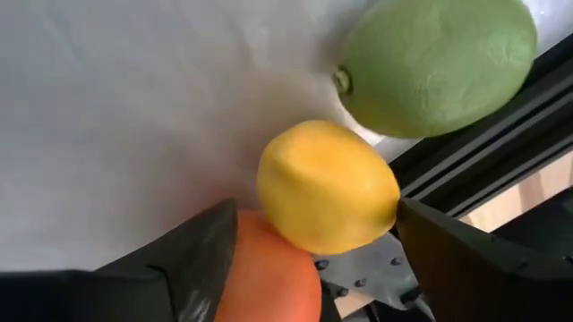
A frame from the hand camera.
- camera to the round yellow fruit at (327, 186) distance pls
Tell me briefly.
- Depth: 0.094 m.
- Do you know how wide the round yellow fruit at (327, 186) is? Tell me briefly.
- About 0.045 m.
